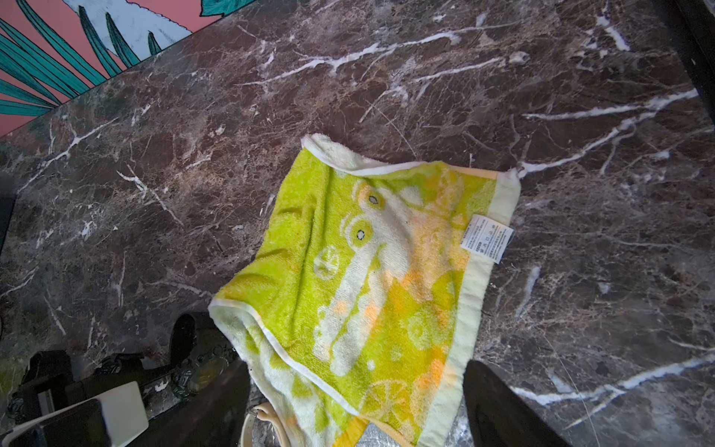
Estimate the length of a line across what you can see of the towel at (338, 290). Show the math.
Physical size ≈ 22.7 cm
Edges: (247, 265), (478, 330)
Size in the image = √((478 - 247)² + (330 - 265)²) = 240 px
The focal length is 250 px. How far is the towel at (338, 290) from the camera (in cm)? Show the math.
Depth = focal length × physical size / size in the image = 250 × 22.7 / 240 = 23.6 cm
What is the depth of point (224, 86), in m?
0.344
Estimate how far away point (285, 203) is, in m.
0.271
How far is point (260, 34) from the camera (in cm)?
34.0
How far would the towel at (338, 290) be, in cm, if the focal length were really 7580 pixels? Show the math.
Depth = focal length × physical size / size in the image = 7580 × 22.7 / 240 = 716.9 cm
